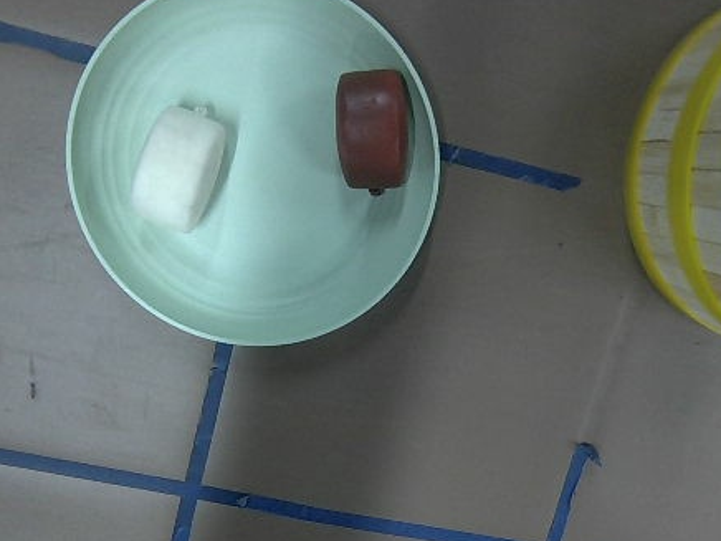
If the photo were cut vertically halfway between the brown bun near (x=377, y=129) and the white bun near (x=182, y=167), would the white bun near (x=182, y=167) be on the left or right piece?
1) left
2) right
1) left
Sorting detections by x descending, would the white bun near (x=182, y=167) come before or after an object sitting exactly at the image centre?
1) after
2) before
1) after
